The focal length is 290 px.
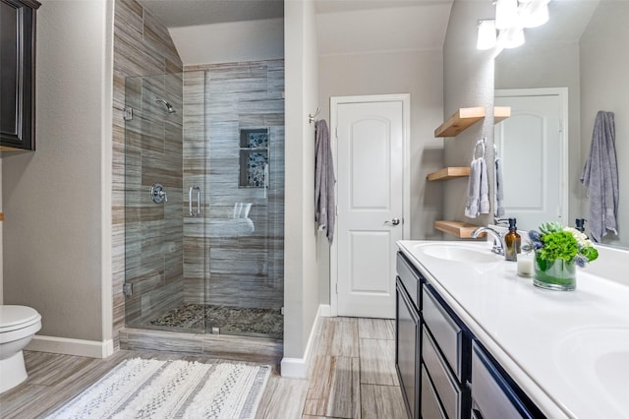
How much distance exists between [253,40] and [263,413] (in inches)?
120

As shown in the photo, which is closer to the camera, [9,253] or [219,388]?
[219,388]

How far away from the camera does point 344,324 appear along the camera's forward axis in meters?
2.77

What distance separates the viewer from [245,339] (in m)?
2.04

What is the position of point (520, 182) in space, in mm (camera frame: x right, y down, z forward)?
(1069, -140, 1491)

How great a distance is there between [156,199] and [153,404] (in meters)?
1.60

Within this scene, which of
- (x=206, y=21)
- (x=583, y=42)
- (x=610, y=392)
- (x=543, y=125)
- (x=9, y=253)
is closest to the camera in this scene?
(x=610, y=392)

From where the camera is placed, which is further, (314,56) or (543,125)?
(314,56)

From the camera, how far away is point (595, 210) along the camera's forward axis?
1032 mm

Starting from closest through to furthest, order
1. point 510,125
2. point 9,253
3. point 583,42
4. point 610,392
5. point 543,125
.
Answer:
1. point 610,392
2. point 583,42
3. point 543,125
4. point 510,125
5. point 9,253

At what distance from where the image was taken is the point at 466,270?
1.12 meters

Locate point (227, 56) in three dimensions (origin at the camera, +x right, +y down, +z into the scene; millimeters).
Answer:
(-876, -1540, 2893)

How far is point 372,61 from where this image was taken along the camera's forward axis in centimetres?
286

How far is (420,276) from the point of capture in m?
1.22

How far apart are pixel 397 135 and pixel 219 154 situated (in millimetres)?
1716

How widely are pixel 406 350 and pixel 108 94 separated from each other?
2590mm

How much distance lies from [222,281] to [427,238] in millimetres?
2009

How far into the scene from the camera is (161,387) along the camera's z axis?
1.72 metres

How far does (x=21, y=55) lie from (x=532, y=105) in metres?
3.21

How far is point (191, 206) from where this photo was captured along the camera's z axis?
2576 mm

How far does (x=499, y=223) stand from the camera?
1.70m

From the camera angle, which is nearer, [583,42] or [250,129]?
[583,42]

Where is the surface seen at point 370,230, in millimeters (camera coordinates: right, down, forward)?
(562, 214, 2906)
